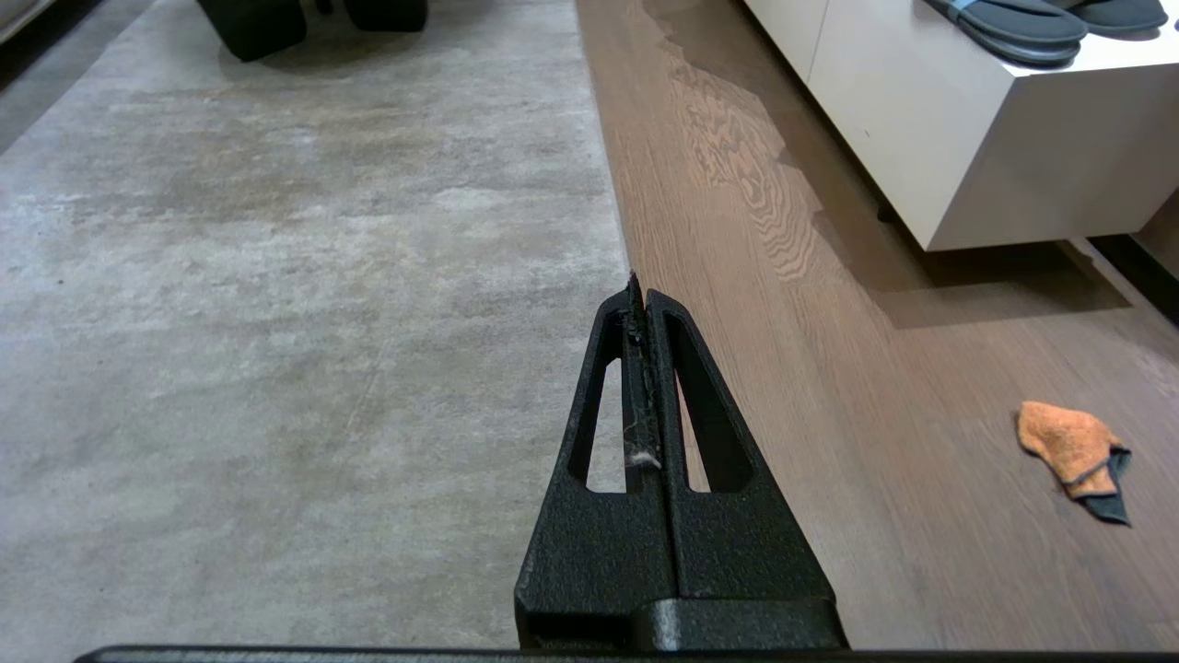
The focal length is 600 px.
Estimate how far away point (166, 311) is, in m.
1.073
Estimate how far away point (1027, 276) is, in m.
1.094
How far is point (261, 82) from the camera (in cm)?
164.1
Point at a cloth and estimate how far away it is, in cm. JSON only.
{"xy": [1069, 447], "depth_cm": 81.9}
